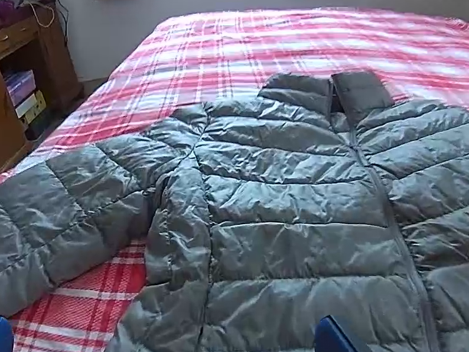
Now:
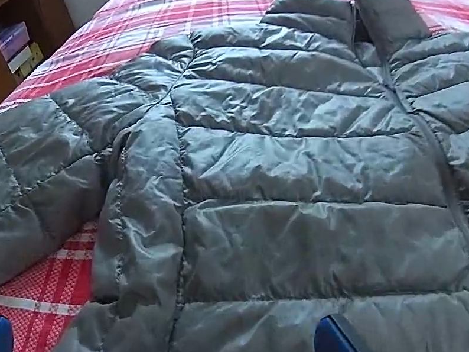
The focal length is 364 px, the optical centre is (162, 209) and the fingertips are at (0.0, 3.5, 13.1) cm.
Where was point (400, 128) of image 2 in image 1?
[356, 177]
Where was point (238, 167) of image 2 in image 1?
[244, 201]
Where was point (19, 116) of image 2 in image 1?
[75, 159]
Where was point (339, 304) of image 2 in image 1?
[310, 282]
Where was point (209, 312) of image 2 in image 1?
[229, 286]
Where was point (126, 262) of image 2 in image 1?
[175, 257]
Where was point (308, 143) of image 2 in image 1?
[291, 188]
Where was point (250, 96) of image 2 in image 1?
[251, 155]
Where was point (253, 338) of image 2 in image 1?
[259, 299]
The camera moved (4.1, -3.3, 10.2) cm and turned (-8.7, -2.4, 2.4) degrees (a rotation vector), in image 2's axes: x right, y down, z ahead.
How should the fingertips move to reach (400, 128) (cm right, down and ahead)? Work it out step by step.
Same point in image 1: (356, 177)
Lens distortion: too large to triangulate
Depth ≈ 21.0 cm
Right of the camera ≈ 16.6 cm
Down from the camera ≈ -5.7 cm
From the fingertips = (right, down, depth) − fingertips = (16.6, -5.7, 21.0) − (0.0, 3.5, 13.1) = (16.6, -9.2, 7.9) cm
Between the fingers? no
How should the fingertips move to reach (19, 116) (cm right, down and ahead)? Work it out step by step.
Same point in image 1: (75, 159)
Lens distortion: too large to triangulate
Depth ≈ 31.1 cm
Right of the camera ≈ -13.2 cm
Down from the camera ≈ -8.6 cm
From the fingertips = (right, down, depth) − fingertips = (-13.2, -8.6, 31.1) − (0.0, 3.5, 13.1) = (-13.2, -12.1, 18.0) cm
Between the fingers? no
